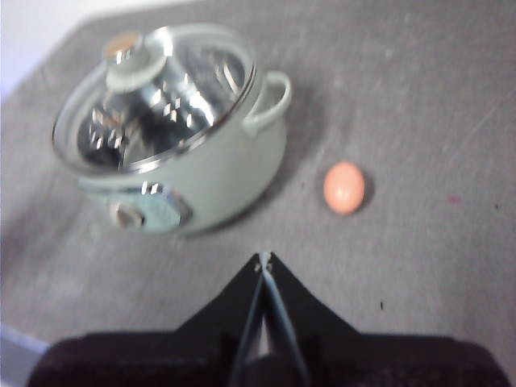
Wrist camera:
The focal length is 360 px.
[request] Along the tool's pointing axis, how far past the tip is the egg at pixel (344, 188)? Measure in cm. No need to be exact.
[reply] 23 centimetres.
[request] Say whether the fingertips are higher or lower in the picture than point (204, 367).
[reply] Higher.
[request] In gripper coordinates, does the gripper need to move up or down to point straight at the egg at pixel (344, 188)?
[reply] Down.
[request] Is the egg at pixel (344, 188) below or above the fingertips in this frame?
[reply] Above.
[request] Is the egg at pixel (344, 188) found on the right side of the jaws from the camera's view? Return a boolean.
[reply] True
